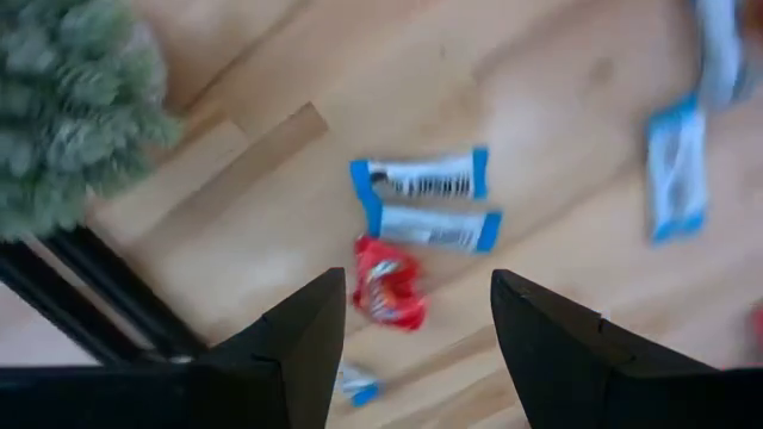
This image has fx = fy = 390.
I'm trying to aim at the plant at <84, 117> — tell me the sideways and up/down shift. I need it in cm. left by 14.0, then up by 4.0
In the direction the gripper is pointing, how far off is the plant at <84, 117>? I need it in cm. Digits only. 7.3
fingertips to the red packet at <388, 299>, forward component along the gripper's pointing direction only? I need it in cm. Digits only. 14.8
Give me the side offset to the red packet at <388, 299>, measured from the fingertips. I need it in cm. left by 0.9
